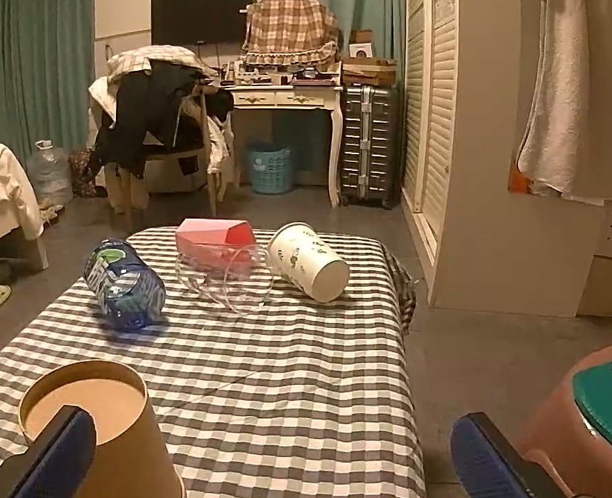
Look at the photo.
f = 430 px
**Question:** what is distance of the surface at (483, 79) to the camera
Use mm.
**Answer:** around 1160 mm

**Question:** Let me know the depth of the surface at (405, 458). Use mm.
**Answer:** around 267 mm

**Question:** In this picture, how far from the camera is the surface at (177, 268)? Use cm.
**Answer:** around 54.5 cm

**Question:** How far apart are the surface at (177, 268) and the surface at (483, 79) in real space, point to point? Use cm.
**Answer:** around 109.1 cm

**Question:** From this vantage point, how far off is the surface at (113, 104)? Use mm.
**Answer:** around 1715 mm

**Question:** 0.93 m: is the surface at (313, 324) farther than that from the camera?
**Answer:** no

